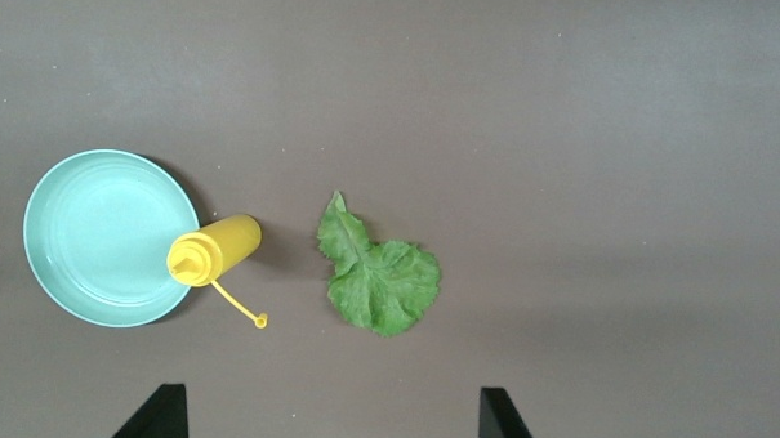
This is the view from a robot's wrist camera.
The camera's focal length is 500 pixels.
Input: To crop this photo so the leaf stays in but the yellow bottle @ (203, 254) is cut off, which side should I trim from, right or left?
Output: left
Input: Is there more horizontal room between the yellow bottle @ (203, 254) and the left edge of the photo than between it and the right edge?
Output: no
